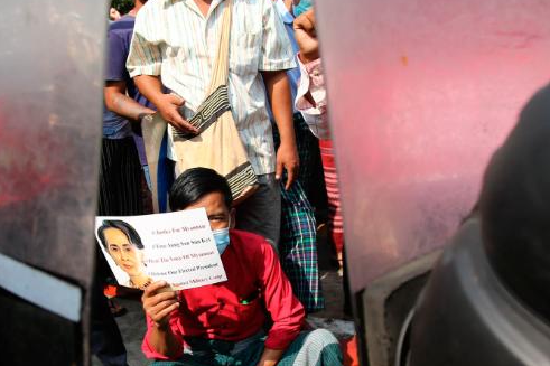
What distance separates the standing man seen at (123, 174) from the camera in meters? No need to be exact. Digits only.

2.8

Hey, how wide's the red long-sleeve shirt seen at (239, 299) in meters? No need to be exact. Digits only.

0.4

Checking: how far is the red long-sleeve shirt seen at (239, 299) from my camera right now in meters? No need to be exact. Digits only.

2.1

Tell me the distance between the red long-sleeve shirt seen at (239, 299) and the striped collared shirt seen at (196, 49). (Unit: meters) No need to be exact. Digits only.

0.7

